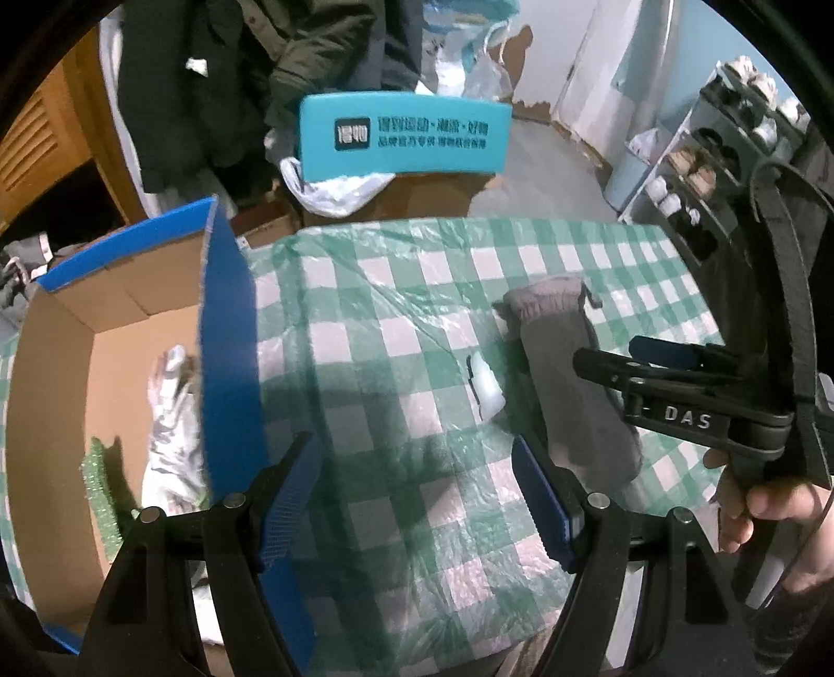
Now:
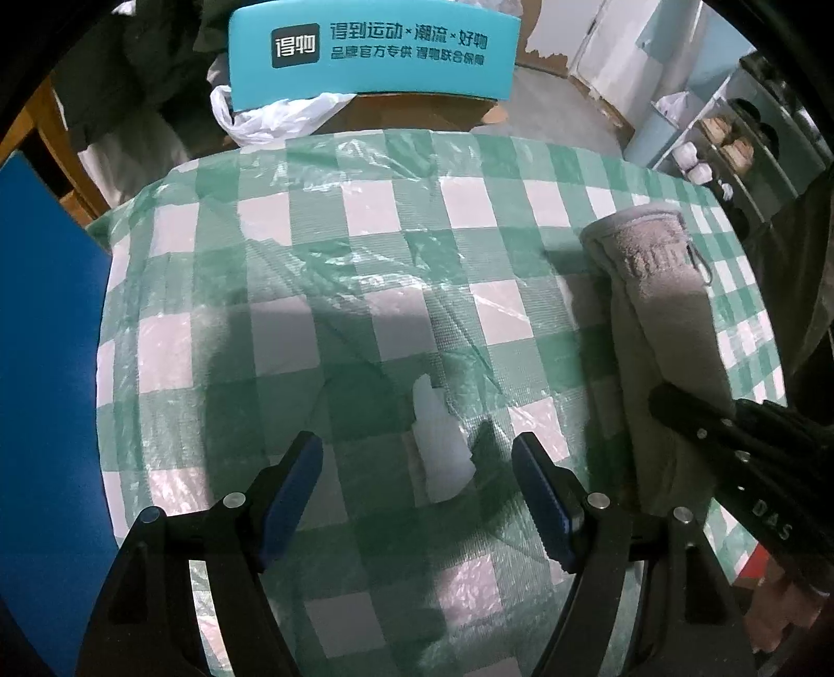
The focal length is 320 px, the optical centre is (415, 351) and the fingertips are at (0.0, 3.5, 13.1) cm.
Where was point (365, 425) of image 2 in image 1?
[447, 380]
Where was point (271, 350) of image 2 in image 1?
[393, 343]
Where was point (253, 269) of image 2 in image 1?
[376, 300]
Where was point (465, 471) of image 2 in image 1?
[501, 399]
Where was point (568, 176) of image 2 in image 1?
[545, 240]
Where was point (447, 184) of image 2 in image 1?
[475, 253]
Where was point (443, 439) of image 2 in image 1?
[489, 381]
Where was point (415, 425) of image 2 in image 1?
[473, 378]
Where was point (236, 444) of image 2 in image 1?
[380, 391]
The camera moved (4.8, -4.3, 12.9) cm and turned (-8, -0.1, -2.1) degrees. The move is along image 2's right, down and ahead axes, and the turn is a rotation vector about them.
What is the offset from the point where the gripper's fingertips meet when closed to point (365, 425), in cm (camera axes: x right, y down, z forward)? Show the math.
Same point in image 1: (447, 380)
Lens distortion: small
With the camera's turn undone = (447, 380) rotated by (8, 0.1, 2.1) degrees = (447, 336)
Disparity in y = 336 - 425 = -89 px
Pixels from centre = 336 - 351 = -15 px
Depth = (focal length · move down - pixels from centre · move ahead) / disparity = (320 · (-4.3) - (-15) · 12.9) / (-89) = (-1376 - (-193.5)) / (-89) = -1182.5 / (-89) = 13.3 cm
Right of the camera = (x - centre x) · depth / focal length = (365 - 415) · 13.3 / 320 = -2.1 cm
Down from the camera = (y - centre y) · depth / focal length = (425 - 351) · 13.3 / 320 = 3.1 cm
From the fingertips = (right, down, depth) - fingertips = (-2.1, 3.1, 13.3) - (0.0, 3.5, 13.1) = (-2.1, -0.4, 0.2) cm
Between the fingers? maybe
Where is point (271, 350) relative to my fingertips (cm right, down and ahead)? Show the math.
Same point in image 1: (393, 343)
Lens distortion: too large to triangulate
Estimated depth ≈ 13.1 cm
Right of the camera ≈ -6.3 cm
Down from the camera ≈ 0.0 cm
From the fingertips = (right, down, depth) - fingertips = (-6.3, 0.0, 13.1) - (0.0, 3.5, 13.1) = (-6.3, -3.5, 0.0) cm
Between the fingers? no
